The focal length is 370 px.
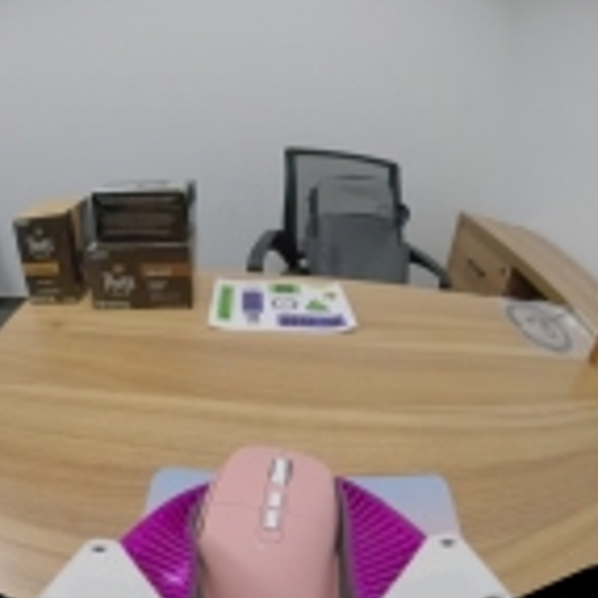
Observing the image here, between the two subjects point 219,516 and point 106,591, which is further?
point 219,516

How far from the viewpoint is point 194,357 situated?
1.345ft

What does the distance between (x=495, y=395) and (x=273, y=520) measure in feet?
1.323

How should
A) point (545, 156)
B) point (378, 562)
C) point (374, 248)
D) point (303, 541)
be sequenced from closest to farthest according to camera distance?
point (378, 562) < point (303, 541) < point (374, 248) < point (545, 156)

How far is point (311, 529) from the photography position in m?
0.106

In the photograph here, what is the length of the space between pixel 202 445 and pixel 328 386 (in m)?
0.153

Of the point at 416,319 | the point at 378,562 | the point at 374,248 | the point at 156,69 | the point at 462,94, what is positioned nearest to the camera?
the point at 378,562

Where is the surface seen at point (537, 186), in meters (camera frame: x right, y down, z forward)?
(1.371, -0.685, 1.676)

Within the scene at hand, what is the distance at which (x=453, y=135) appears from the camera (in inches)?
61.42

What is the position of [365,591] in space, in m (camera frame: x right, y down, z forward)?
(0.019, 0.070, 0.067)

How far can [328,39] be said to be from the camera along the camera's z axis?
4.335ft

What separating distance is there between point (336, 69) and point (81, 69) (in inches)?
46.56

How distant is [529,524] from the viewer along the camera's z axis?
0.242 meters

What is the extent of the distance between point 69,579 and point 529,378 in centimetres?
55.8

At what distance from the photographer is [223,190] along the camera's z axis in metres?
1.636

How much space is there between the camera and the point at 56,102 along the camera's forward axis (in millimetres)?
1283

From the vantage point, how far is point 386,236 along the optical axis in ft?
3.884

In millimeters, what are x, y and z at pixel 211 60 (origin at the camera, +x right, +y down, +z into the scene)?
(-351, -1076, 1331)

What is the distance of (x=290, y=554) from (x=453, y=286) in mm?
1491

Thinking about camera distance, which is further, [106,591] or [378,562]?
[378,562]

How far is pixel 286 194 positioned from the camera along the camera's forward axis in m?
1.247

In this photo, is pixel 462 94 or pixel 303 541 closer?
pixel 303 541

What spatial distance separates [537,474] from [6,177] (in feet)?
7.500
